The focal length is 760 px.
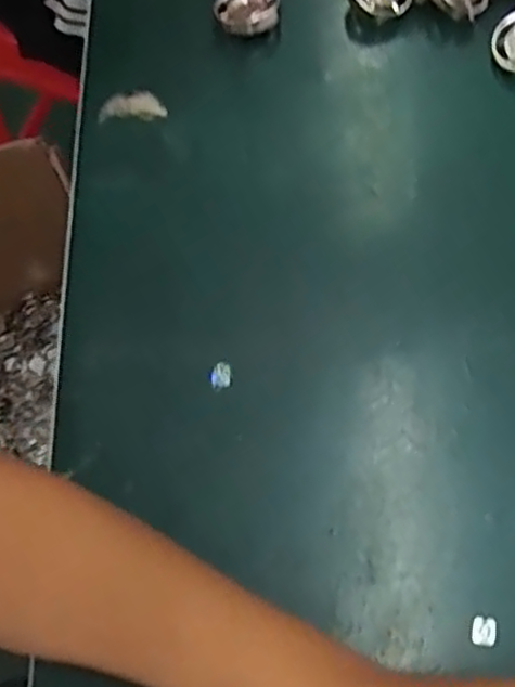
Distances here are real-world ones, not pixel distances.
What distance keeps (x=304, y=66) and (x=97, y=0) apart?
5.57 inches

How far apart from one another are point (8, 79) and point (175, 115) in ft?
1.833

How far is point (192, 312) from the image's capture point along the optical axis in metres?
0.399

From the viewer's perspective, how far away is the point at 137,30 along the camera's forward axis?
476mm

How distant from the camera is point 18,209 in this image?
1.022 m

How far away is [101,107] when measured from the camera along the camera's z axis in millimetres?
451

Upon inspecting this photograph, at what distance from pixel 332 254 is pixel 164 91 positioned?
5.49 inches

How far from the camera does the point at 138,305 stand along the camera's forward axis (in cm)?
40.3

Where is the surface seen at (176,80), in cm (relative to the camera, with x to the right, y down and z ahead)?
(-4.4, -14.9, 45.3)

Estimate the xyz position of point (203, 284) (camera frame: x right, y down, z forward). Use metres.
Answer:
(-0.026, -0.030, 0.404)

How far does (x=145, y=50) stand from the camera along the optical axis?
0.467 m

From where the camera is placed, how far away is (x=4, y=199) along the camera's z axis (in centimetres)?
99.8

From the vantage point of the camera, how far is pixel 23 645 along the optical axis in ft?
0.990

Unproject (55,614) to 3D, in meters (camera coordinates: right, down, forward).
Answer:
(-0.077, 0.106, 0.299)

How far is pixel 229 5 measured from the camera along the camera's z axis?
1.503 feet

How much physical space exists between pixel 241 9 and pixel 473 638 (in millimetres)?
364
